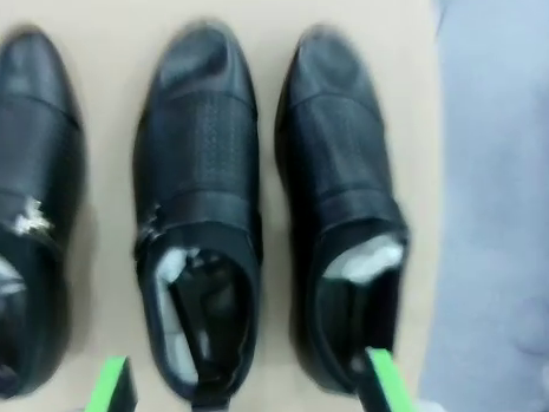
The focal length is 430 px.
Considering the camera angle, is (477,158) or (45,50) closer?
(45,50)

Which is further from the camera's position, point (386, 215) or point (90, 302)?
point (90, 302)

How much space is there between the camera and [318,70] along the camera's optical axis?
0.306 metres

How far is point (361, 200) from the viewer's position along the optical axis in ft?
0.840

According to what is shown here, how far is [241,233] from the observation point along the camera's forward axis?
9.49 inches

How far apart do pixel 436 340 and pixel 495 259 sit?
0.366 meters

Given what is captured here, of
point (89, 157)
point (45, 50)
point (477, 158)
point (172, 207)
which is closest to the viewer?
point (172, 207)

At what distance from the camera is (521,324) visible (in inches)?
57.22

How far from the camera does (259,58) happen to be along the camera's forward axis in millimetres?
331

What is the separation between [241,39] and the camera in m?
0.328

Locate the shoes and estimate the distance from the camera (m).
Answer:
(201,244), 0.233 m

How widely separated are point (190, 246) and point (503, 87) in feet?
5.113

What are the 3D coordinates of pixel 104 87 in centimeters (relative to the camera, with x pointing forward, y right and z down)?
(30.8, -13.0, -9.4)

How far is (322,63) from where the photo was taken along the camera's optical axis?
30.8 cm

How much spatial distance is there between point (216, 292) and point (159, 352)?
55mm

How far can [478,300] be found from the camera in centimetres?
140.4

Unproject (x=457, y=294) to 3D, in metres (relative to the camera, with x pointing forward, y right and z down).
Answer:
(1.384, 0.641, 0.296)

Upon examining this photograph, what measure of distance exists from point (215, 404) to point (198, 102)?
0.200m
